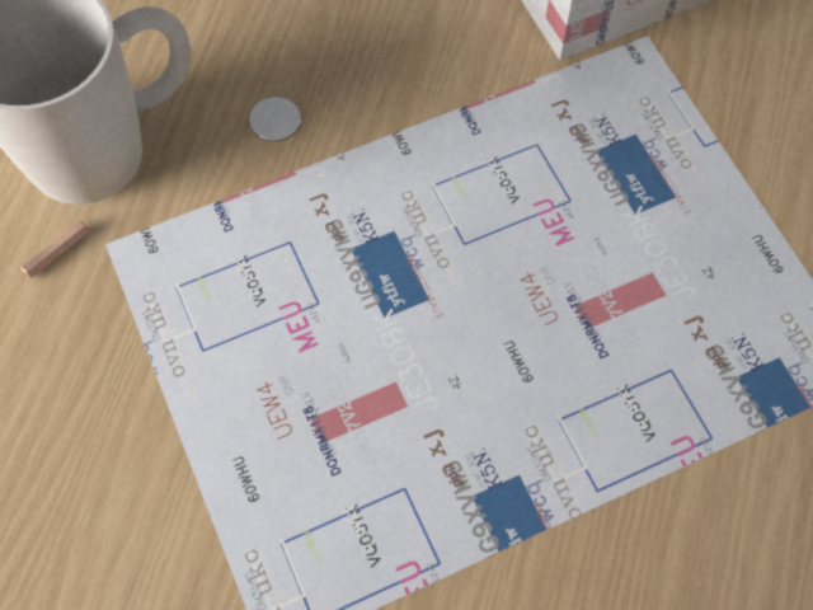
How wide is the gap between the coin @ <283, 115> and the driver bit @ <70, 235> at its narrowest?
94 mm
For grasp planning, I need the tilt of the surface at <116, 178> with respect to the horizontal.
82°
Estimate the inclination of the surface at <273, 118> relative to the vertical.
90°
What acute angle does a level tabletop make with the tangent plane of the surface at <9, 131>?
88°
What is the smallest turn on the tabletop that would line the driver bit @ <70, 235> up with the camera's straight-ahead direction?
45°
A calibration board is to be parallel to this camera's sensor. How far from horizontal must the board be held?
25°
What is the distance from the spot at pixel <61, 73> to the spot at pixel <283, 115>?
109 mm
